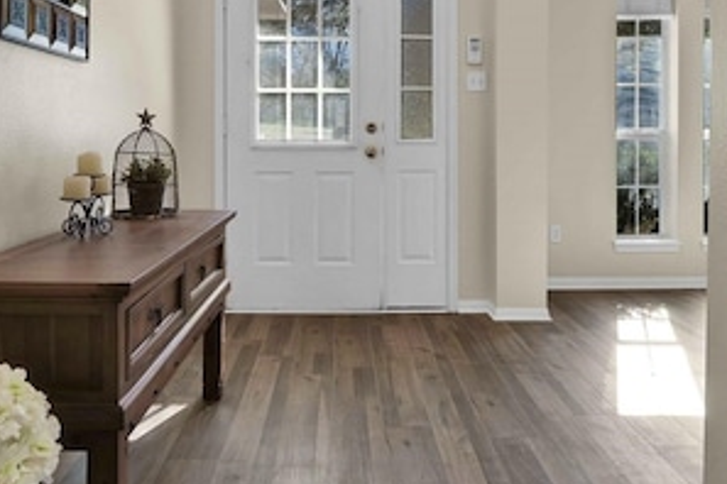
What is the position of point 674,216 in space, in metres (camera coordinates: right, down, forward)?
(2.41, -0.22, 5.81)

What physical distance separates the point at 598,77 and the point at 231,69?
2.93 metres

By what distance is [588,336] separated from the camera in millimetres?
4216

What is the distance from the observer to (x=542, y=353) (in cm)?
382

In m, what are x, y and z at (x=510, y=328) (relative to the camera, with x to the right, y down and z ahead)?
(0.82, 0.47, 4.26)

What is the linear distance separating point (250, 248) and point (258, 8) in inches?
57.7

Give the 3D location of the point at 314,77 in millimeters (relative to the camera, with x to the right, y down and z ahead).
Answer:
(-304, -1017, 4377)

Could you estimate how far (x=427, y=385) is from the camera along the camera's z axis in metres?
3.31

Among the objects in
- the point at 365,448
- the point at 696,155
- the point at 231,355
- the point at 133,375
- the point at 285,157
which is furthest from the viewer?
the point at 696,155

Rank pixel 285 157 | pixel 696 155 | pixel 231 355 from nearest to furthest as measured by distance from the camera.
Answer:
pixel 231 355 → pixel 285 157 → pixel 696 155

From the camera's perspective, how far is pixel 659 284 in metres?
5.78

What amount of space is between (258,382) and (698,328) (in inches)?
107

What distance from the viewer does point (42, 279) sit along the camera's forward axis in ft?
5.27

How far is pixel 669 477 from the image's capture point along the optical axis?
246cm

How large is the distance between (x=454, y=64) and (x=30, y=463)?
3.61 meters

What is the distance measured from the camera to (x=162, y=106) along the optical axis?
3929 millimetres

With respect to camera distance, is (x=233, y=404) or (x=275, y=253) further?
(x=275, y=253)

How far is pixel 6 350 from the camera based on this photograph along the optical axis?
64.6 inches

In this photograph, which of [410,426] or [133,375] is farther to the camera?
[410,426]

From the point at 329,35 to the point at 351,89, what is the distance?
0.35 meters

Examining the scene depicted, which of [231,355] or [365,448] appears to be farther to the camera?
[231,355]

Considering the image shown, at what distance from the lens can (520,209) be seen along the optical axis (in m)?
4.33

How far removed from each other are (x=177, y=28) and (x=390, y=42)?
4.21 feet
